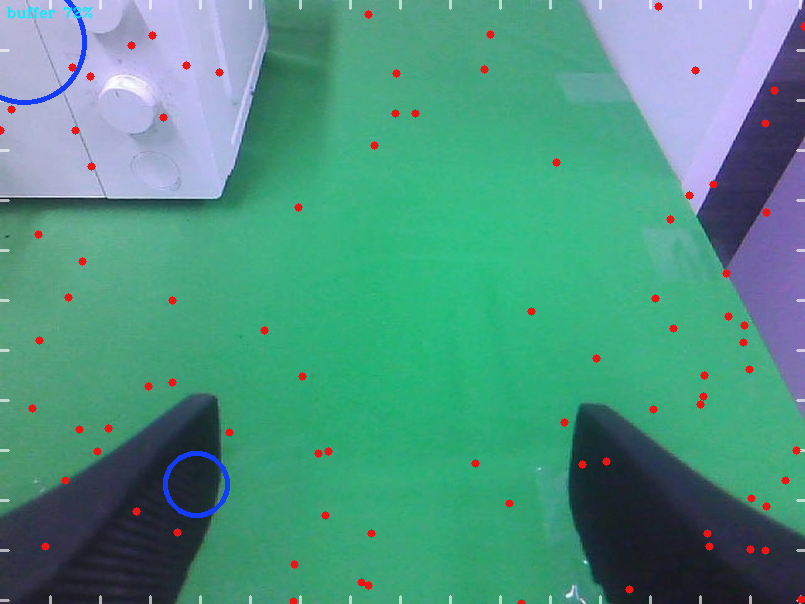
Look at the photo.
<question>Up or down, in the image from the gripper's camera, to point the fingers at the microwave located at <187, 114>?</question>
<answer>up</answer>
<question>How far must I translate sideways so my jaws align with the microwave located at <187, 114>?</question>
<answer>left by 14.6 cm</answer>
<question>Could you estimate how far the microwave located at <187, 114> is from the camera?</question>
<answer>about 45.1 cm</answer>
